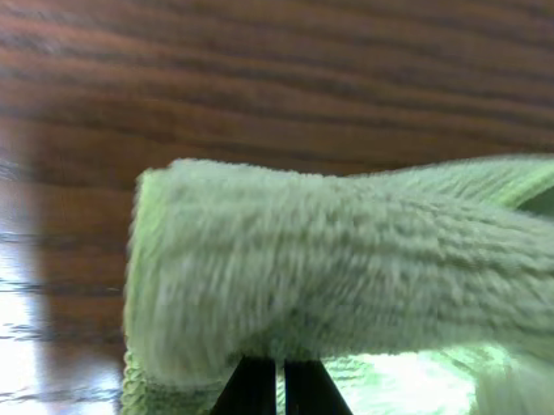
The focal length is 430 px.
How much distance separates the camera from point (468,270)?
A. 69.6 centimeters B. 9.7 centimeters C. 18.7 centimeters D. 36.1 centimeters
B.
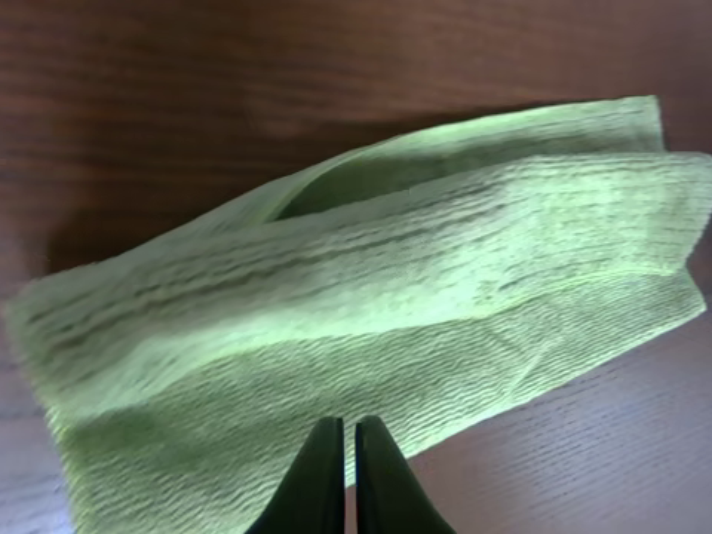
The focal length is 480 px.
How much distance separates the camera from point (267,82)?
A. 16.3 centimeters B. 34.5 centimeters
A.
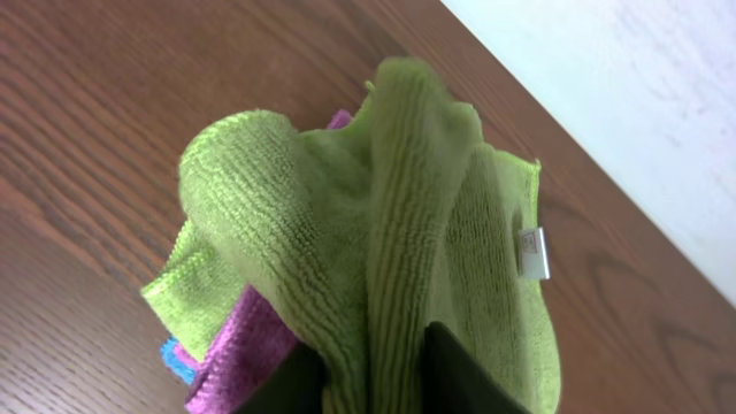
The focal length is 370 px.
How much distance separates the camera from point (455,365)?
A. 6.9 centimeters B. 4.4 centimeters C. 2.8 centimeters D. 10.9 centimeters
A.
